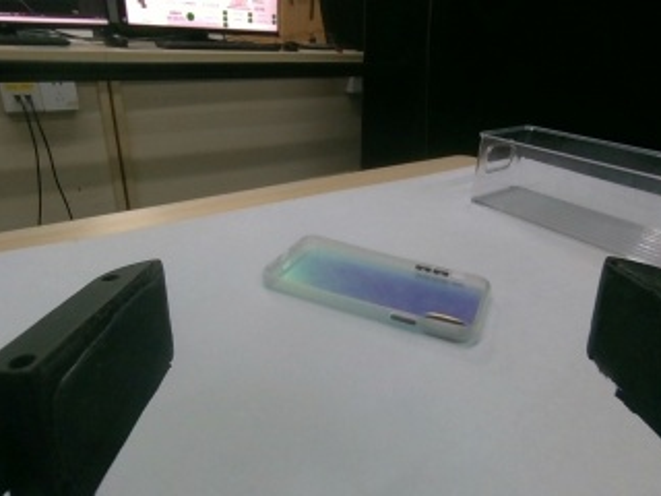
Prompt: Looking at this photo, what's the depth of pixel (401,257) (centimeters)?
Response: 35.8

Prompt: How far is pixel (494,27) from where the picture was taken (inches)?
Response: 45.4

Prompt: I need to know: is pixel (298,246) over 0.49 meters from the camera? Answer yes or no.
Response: No.

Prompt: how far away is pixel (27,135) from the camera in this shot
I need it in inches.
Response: 47.3

